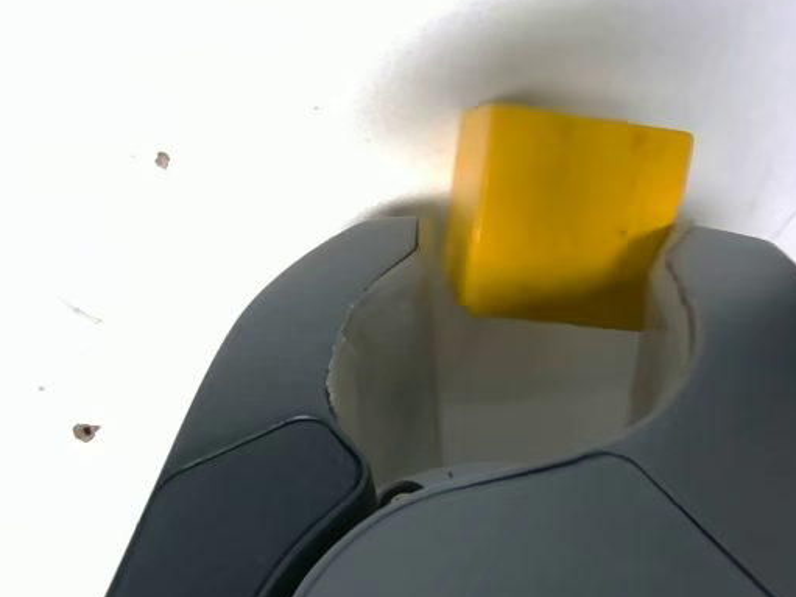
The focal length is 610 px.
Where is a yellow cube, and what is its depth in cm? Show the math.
Pixel: (569, 209)
Endpoints: (547, 321), (578, 118)
Apparent size = √((578 − 547)² + (321 − 118)²) = 205 px
True size ≈ 3.8 cm
Distance = focal length × true size / apparent size = 610 × 3.8 / 205 = 11.3 cm
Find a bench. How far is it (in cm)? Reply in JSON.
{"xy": [164, 45], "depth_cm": 13.8}
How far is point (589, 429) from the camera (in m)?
0.173
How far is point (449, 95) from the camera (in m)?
0.146
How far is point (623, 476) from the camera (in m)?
0.062
